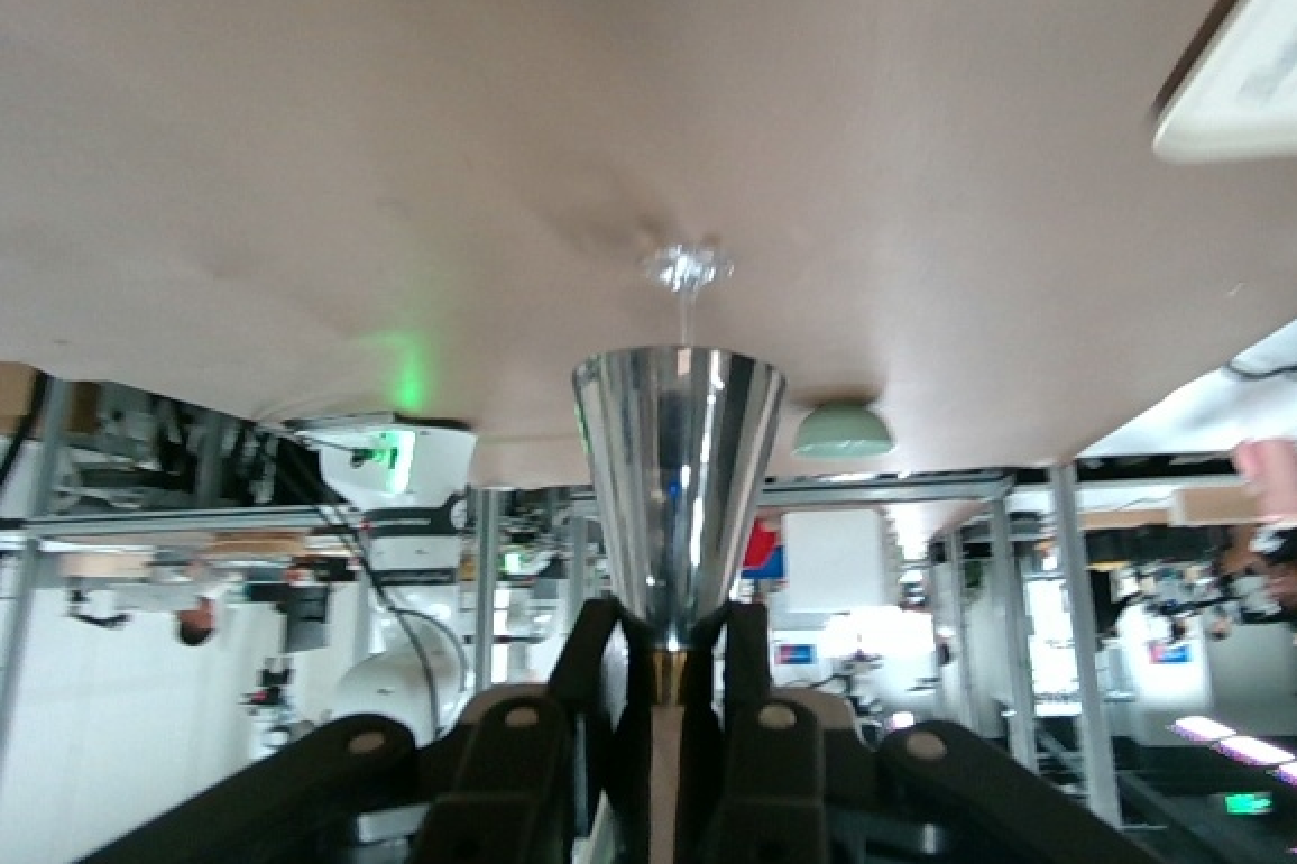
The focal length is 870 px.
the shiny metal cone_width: 2.7 cm
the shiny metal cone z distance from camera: 13.8 cm
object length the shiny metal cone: 4.4 cm
